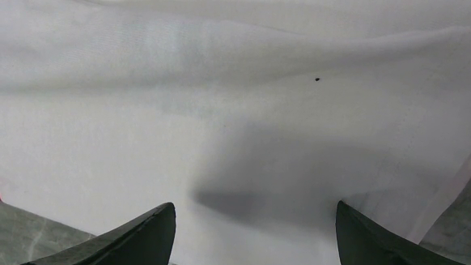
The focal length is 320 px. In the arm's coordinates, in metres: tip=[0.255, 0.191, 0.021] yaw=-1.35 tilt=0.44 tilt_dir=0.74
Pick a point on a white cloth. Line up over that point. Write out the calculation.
White cloth: at (151, 91)
Where the gripper would land: (259, 200)
Error right in the image ≈ -0.048 m
Error up in the image ≈ 0.052 m
Image right, in the arm's axes = (cos(yaw), sin(yaw)) = (cos(-1.35), sin(-1.35)) = (0.219, -0.976)
Image up, in the arm's axes = (-sin(yaw), cos(yaw)) = (0.976, 0.219)
Move = error right · image right + error up · image up = -0.048 · (0.219, -0.976) + 0.052 · (0.976, 0.219) = (0.040, 0.058) m
New position = tip + move = (0.255, 0.191) + (0.040, 0.058) = (0.295, 0.249) m
Distance to move = √(0.040² + 0.058²) = 0.070 m
Lined up to begin with (within 0.02 m)? 0.070 ≥ 0.02, so no
